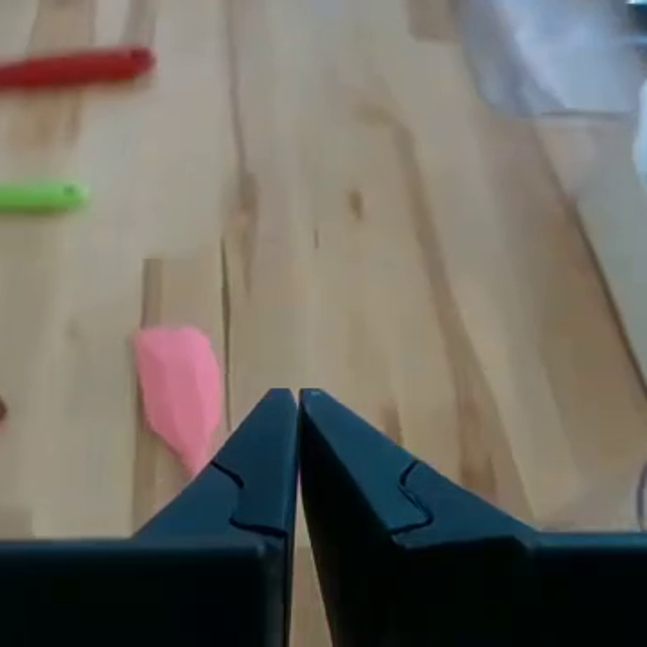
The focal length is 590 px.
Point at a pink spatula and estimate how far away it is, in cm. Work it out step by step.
Pixel: (178, 374)
Edge pixels: (144, 407), (222, 393)
Apparent size = √((222 - 144)² + (407 - 393)²) = 79 px
True size ≈ 3.8 cm
Distance = focal length · true size / apparent size = 590 · 3.8 / 79 = 28.4 cm
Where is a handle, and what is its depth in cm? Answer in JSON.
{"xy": [115, 63], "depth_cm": 39.0}
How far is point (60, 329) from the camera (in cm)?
30.1
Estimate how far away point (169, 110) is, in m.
0.385
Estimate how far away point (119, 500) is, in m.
0.264
